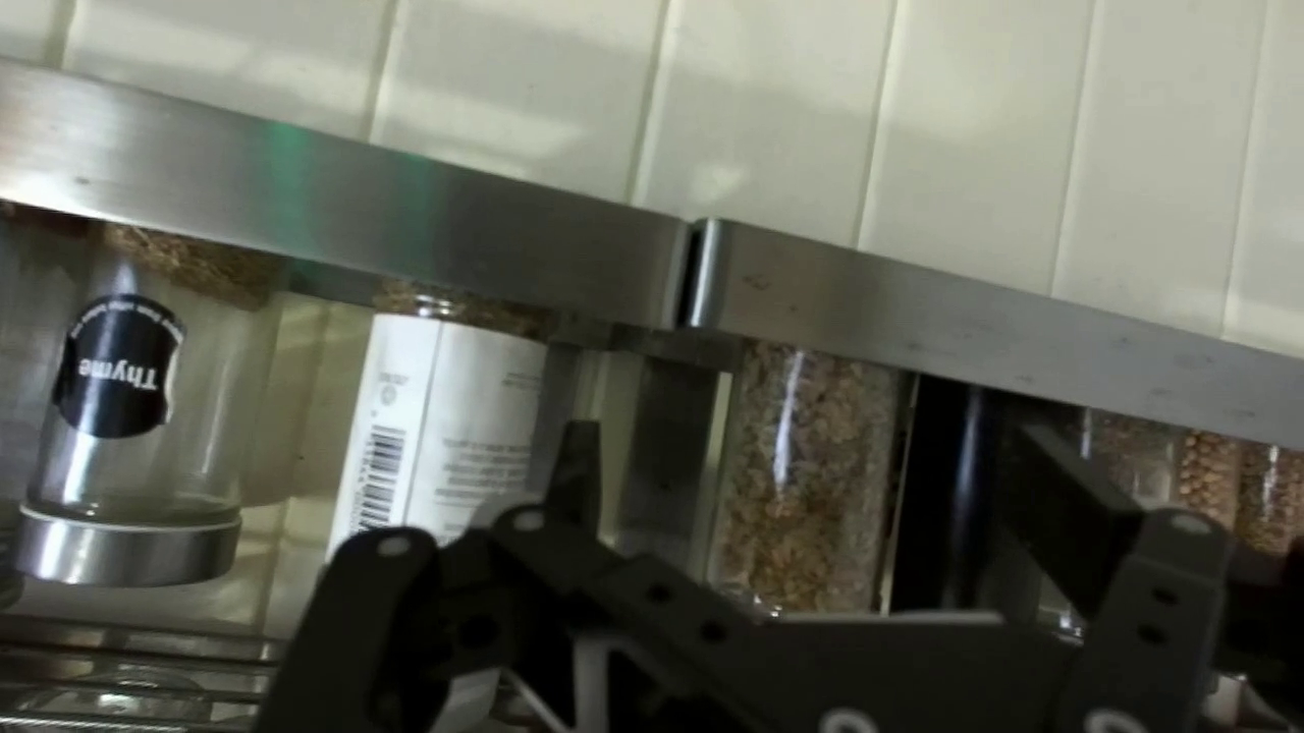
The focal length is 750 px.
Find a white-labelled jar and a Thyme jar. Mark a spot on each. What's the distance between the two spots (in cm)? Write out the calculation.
White-labelled jar: at (439, 427), depth ≈ 15.8 cm
Thyme jar: at (144, 407), depth ≈ 16.4 cm
Offset across the image ≈ 6.6 cm
Depth offset = 16.4 − 15.8 = 0.6 cm
Distance = √(offset across the image² + depth offset²) = √(6.6² + 0.6²) = 6.6 cm
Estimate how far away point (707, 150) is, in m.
0.251
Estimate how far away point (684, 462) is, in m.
0.249
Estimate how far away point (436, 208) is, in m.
0.147
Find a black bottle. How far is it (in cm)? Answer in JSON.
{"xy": [953, 490], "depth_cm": 21.1}
